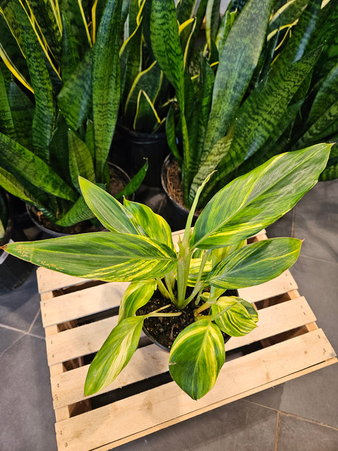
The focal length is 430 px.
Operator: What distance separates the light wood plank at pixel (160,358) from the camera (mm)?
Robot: 822 mm
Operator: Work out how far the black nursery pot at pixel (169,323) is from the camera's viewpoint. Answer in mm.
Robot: 771 mm
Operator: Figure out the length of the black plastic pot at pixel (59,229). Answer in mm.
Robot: 241 mm
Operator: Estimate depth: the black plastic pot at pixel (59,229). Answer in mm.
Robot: 1005 mm
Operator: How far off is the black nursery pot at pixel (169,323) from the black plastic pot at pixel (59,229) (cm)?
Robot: 39 cm
